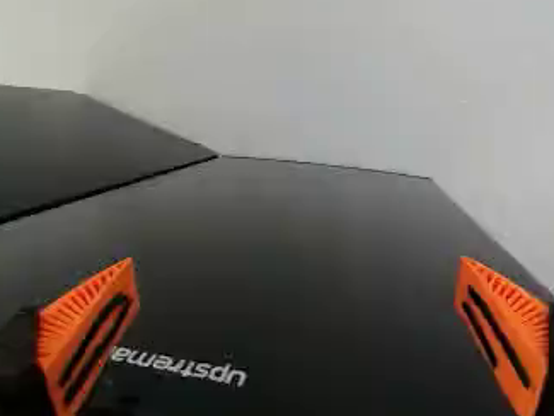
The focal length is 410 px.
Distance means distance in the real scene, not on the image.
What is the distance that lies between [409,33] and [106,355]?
0.823m

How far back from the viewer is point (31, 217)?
389 millimetres

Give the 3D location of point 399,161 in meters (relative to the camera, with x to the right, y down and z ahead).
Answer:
(0.263, -0.100, 0.855)

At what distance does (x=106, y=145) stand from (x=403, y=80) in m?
0.581

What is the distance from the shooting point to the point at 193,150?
2.849 feet

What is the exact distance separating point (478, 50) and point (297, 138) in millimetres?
407

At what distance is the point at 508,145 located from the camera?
31.60 inches

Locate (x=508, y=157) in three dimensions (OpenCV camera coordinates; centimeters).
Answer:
(47.5, -10.3, 80.8)

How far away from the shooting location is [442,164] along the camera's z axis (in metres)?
0.838

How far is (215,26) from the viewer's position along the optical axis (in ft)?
2.862

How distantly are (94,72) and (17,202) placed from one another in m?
0.660

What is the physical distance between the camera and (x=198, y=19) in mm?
877

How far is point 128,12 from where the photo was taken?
90.7 centimetres

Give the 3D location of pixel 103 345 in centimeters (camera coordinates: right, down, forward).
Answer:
(-6.5, 5.1, 16.0)

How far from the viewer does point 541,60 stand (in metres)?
0.755

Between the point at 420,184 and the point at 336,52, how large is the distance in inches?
12.85

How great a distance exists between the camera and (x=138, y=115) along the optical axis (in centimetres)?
95.8

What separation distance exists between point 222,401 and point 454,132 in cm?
78.3
